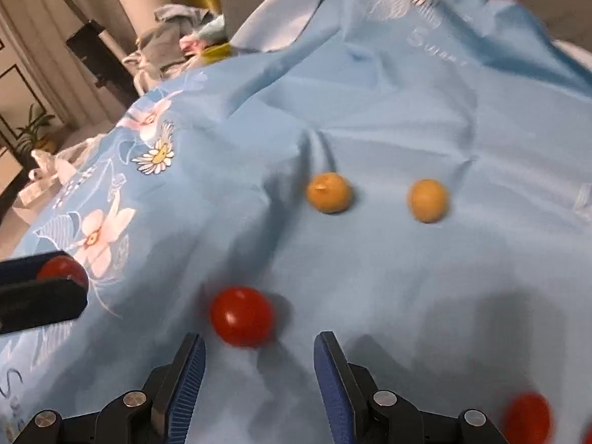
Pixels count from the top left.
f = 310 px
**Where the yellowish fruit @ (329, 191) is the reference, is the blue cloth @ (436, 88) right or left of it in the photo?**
right

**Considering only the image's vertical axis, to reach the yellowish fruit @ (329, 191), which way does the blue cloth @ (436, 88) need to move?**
down

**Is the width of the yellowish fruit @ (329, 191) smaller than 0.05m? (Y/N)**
Y

